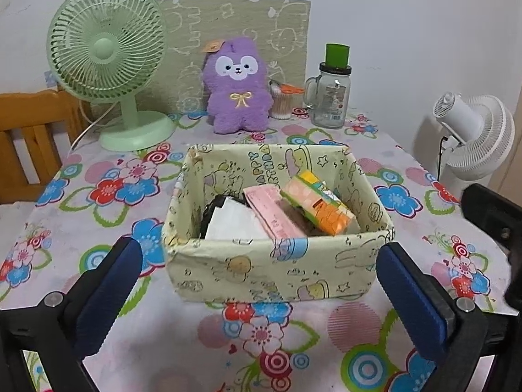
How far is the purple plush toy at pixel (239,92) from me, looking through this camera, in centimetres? 56 cm
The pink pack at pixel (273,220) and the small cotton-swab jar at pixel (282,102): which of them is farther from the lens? the small cotton-swab jar
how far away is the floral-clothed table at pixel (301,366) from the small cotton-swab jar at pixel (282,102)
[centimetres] 54 cm
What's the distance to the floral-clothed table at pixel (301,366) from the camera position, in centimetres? 20 cm
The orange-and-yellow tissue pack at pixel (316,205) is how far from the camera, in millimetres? 236 mm
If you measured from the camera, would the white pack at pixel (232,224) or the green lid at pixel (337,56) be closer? the white pack
